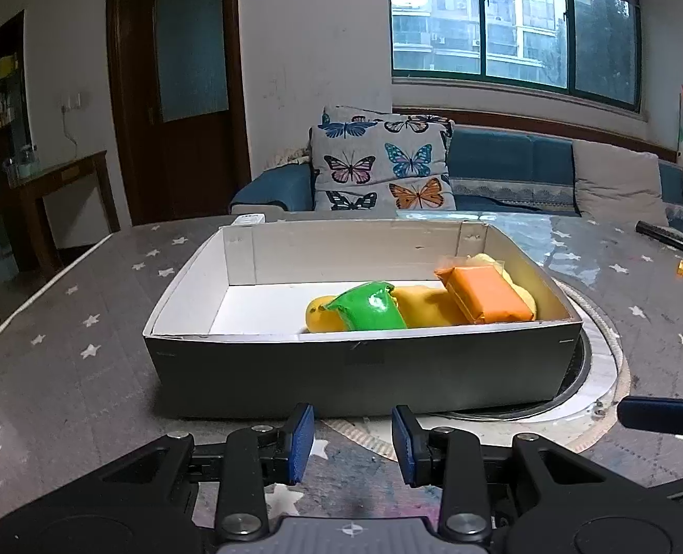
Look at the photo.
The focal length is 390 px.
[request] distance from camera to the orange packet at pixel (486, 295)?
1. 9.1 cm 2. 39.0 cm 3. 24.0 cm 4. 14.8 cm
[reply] 3. 24.0 cm
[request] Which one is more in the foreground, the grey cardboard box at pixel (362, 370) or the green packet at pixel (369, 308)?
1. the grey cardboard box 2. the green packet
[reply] 1. the grey cardboard box
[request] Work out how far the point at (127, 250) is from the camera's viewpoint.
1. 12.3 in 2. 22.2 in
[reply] 2. 22.2 in
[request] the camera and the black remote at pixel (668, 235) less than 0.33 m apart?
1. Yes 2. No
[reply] 2. No
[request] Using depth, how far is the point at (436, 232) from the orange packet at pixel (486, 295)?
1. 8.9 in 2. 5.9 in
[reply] 2. 5.9 in
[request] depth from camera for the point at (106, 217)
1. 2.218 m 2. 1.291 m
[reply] 1. 2.218 m
